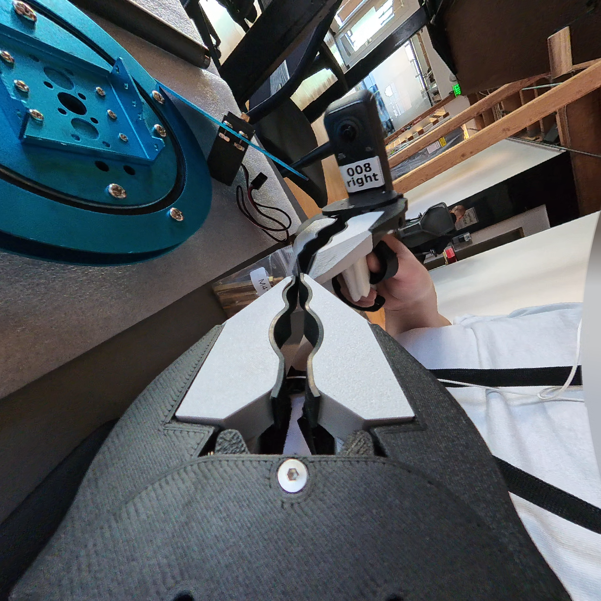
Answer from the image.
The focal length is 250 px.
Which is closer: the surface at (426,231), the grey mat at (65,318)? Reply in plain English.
Of the two, the surface at (426,231) and the grey mat at (65,318), the one nearest the camera is the grey mat at (65,318).

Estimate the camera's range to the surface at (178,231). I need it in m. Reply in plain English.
The surface at (178,231) is at a depth of 0.115 m.

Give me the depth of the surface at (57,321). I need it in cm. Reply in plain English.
From where the picture was taken, the surface at (57,321) is about 9.7 cm away.

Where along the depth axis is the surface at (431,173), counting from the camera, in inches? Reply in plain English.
Along the camera's viewing axis, the surface at (431,173) is 120.2 in out.

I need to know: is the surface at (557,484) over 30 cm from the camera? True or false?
False

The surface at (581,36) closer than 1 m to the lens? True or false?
True

